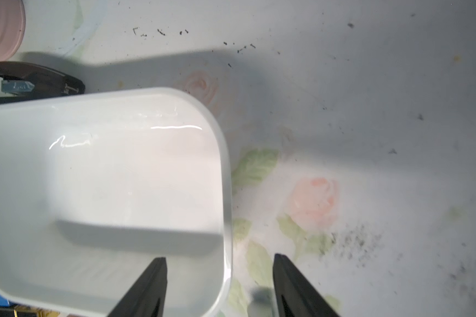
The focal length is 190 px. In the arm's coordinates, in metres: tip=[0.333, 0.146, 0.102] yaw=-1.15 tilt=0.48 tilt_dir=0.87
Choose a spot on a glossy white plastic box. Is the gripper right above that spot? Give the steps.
Glossy white plastic box: pixel (98, 179)
Spot straight below the gripper: (235, 209)
Offset right in the picture ~ -0.163 m
Offset up in the picture ~ 0.023 m
Picture right, in the arm's axes = (cos(yaw), sin(yaw)) = (cos(-1.15), sin(-1.15)) = (0.408, -0.913)
Picture up, in the arm's axes = (-sin(yaw), cos(yaw)) = (0.913, 0.408)
Move = offset right * picture right + offset up * picture up = -0.163 * (0.408, -0.913) + 0.023 * (0.913, 0.408) = (-0.046, 0.158) m
New position = tip + move = (0.333, 0.146) + (-0.046, 0.158) = (0.287, 0.304) m
Distance to move = sqrt((-0.046)**2 + 0.158**2) = 0.165 m
Lined up (within 0.02 m)? 0.165 >= 0.02, so no
